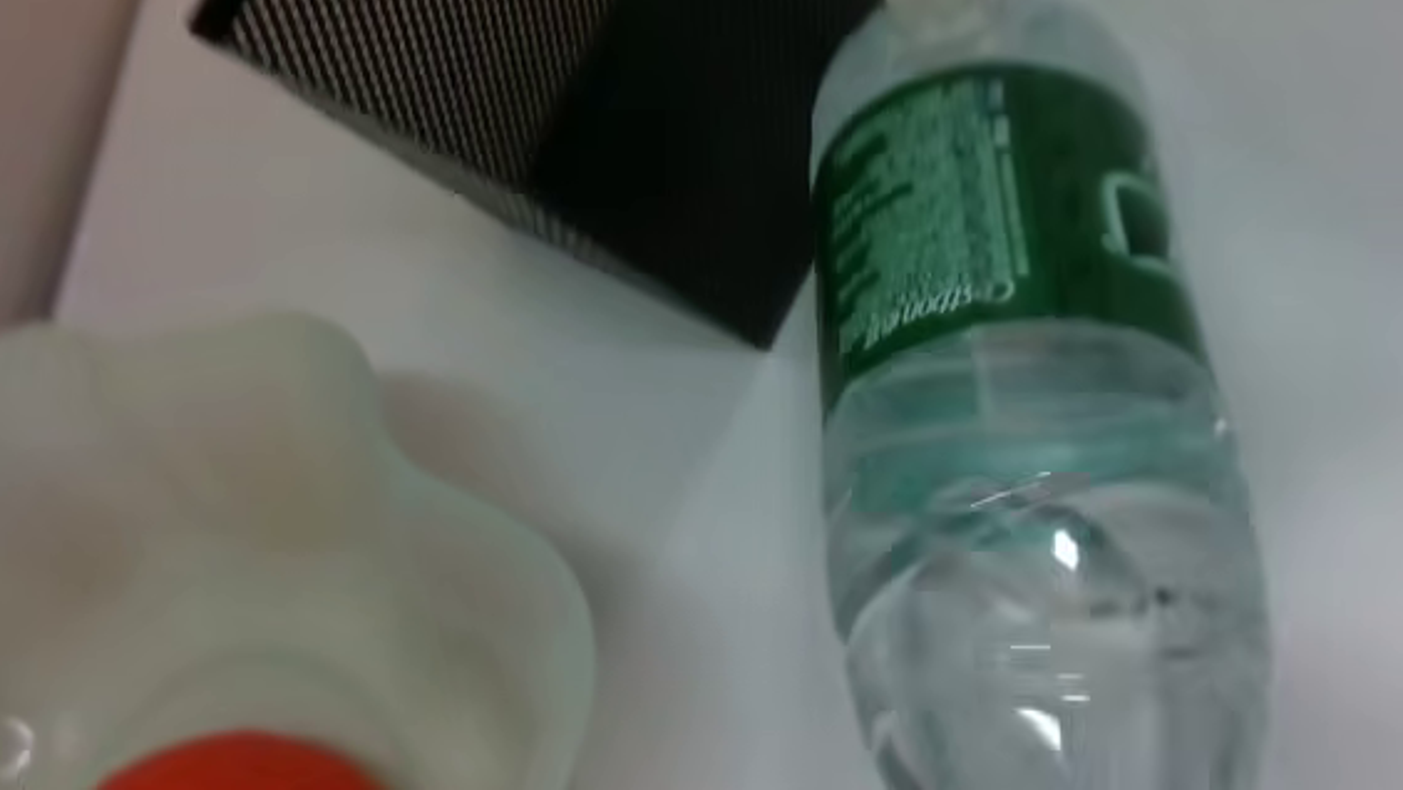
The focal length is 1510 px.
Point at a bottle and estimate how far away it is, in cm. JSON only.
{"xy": [1044, 572], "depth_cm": 18.4}
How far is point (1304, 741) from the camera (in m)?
0.26
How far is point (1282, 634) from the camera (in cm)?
26.0
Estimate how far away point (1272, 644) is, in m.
0.26
